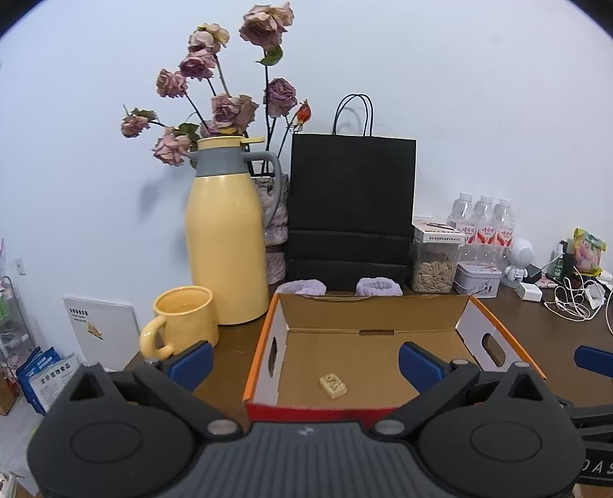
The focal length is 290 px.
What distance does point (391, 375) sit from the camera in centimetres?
36.1

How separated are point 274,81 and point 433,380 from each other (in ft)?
1.643

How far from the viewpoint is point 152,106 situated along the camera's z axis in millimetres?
589

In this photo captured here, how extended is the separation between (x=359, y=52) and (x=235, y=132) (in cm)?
38.3

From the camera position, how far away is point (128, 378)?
8.0 centimetres

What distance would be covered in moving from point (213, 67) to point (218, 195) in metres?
0.233

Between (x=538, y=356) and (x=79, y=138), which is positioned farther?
(x=79, y=138)

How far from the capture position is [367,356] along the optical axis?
0.403 metres

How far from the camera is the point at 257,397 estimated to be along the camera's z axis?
255 millimetres

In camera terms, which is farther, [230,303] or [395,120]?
[395,120]

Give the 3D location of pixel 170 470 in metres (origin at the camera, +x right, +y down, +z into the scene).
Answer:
(-0.027, 0.038, 0.041)

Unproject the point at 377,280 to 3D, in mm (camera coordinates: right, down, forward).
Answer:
(137, 8, 538)

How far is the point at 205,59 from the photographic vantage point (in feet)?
1.137

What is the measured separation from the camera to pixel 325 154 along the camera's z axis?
52.9cm

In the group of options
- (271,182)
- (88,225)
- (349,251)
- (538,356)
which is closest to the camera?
(538,356)

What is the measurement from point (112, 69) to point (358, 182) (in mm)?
825

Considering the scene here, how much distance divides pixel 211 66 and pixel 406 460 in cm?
53.1

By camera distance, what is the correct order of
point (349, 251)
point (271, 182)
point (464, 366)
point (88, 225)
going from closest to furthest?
point (464, 366) → point (271, 182) → point (349, 251) → point (88, 225)

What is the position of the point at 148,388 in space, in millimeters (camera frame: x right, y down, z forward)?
(-49, 35, 73)

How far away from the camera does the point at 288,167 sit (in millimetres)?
636

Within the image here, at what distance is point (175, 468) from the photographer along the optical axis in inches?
1.66

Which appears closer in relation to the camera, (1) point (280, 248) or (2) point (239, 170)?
(2) point (239, 170)

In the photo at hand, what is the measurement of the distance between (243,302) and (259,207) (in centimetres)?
16.0
